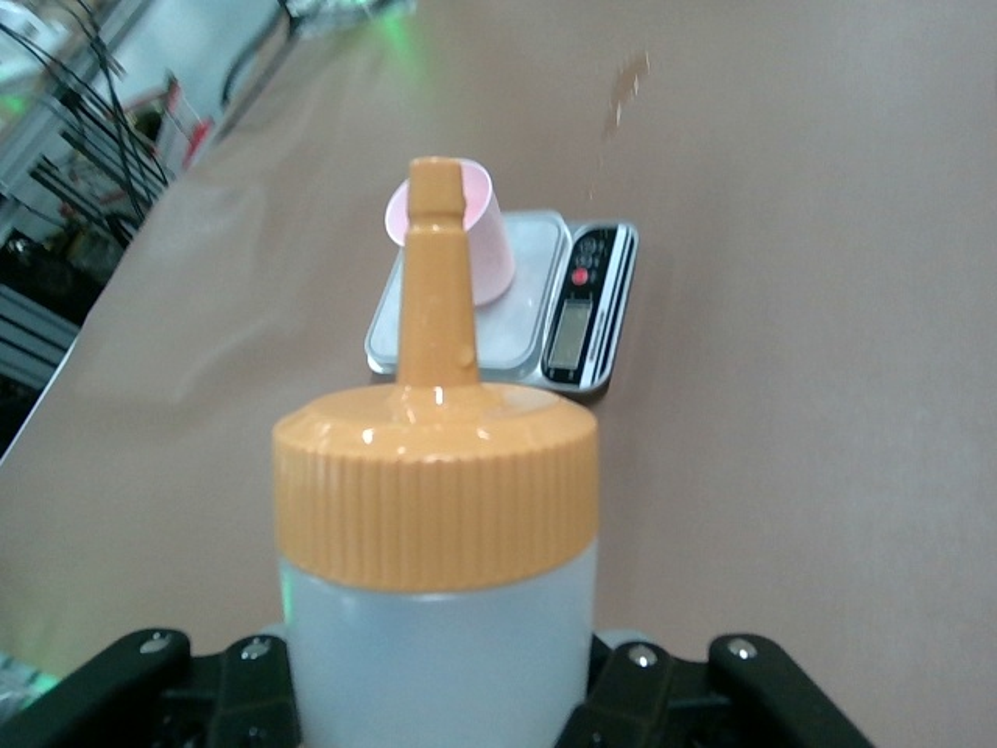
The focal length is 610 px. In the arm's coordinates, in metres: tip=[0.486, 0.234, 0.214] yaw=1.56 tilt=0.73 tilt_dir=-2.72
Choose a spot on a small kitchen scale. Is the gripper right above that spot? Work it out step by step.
Small kitchen scale: pixel (549, 334)
Spot straight below the gripper: (618, 664)
Gap right in the image: about -0.022 m
Gap up in the image: about 0.219 m
Image right, in the arm's axes = (cos(yaw), sin(yaw)) = (cos(1.56), sin(1.56)) = (0.011, 1.000)
Image up, in the arm's axes = (-sin(yaw), cos(yaw)) = (-1.000, 0.011)
Move = gap right * image right + gap up * image up = -0.022 * (0.011, 1.000) + 0.219 * (-1.000, 0.011) = (-0.219, -0.020) m
New position = tip + move = (0.486, 0.234) + (-0.219, -0.020) = (0.267, 0.214) m
Distance to move = sqrt((-0.219)^2 + (-0.020)^2) = 0.220 m
Lined up (within 0.02 m)? 0.220 >= 0.02, so no
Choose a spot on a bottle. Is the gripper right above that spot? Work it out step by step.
Bottle: pixel (438, 494)
Spot straight below the gripper: (618, 664)
Gap right in the image: about 0.034 m (measured in the arm's xy plane; from this camera angle, the point appears left of the landing spot)
Gap up in the image: about -0.005 m (measured in the arm's xy plane; from this camera angle, the point appears above the landing spot)
Image right, in the arm's axes = (cos(yaw), sin(yaw)) = (cos(1.56), sin(1.56)) = (0.011, 1.000)
Image up, in the arm's axes = (-sin(yaw), cos(yaw)) = (-1.000, 0.011)
Move = gap right * image right + gap up * image up = 0.034 * (0.011, 1.000) + (-0.005) * (-1.000, 0.011) = (0.005, 0.034) m
New position = tip + move = (0.486, 0.234) + (0.005, 0.034) = (0.491, 0.268) m
Distance to move = sqrt(0.005^2 + 0.034^2) = 0.034 m
Lined up (within 0.02 m)? 0.034 >= 0.02, so no
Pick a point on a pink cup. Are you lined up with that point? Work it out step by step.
Pink cup: pixel (493, 268)
Spot straight below the gripper: (618, 664)
Gap right in the image: about -0.047 m
Gap up in the image: about 0.249 m
Image right, in the arm's axes = (cos(yaw), sin(yaw)) = (cos(1.56), sin(1.56)) = (0.011, 1.000)
Image up, in the arm's axes = (-sin(yaw), cos(yaw)) = (-1.000, 0.011)
Move = gap right * image right + gap up * image up = -0.047 * (0.011, 1.000) + 0.249 * (-1.000, 0.011) = (-0.250, -0.044) m
New position = tip + move = (0.486, 0.234) + (-0.250, -0.044) = (0.236, 0.190) m
Distance to move = sqrt((-0.250)^2 + (-0.044)^2) = 0.254 m
Lined up (within 0.02 m)? 0.254 >= 0.02, so no
